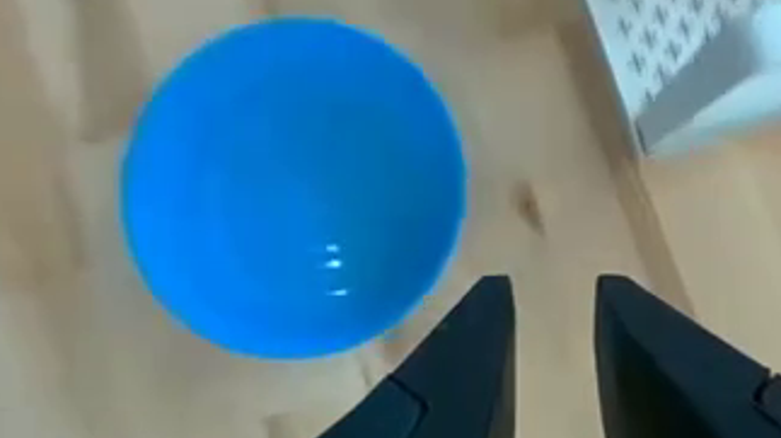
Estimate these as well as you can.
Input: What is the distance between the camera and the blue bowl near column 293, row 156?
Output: Roughly 319 millimeters.
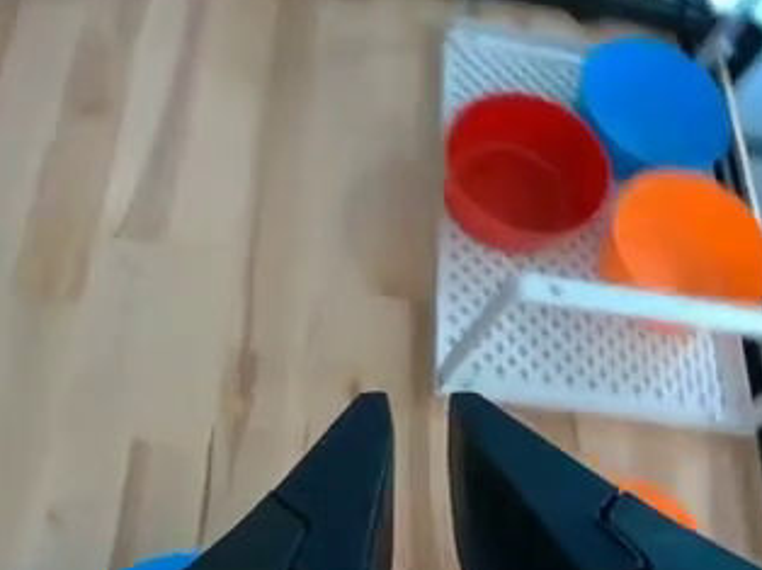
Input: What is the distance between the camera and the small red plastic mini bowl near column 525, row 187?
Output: Roughly 580 millimeters.
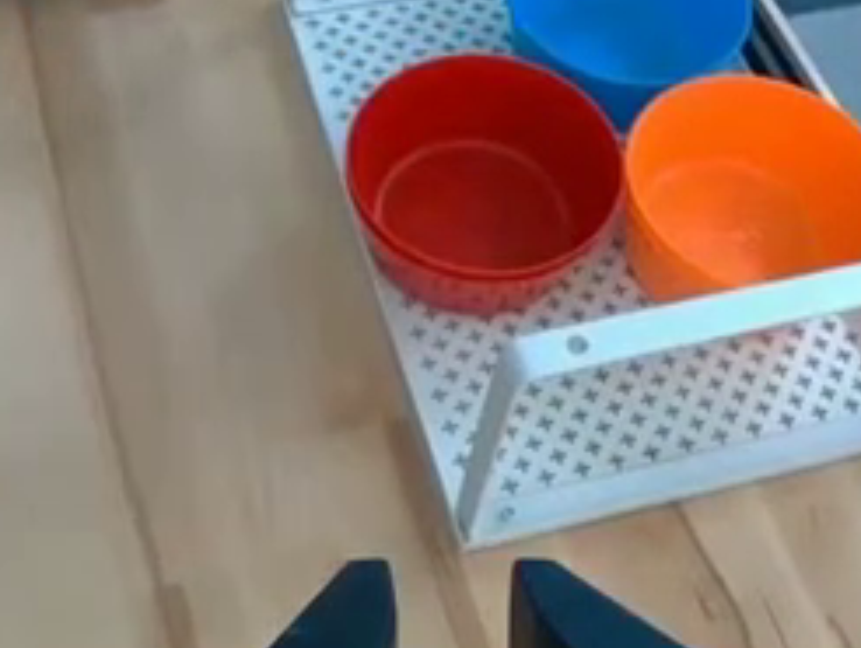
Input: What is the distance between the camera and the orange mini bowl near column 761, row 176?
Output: Roughly 534 millimeters.
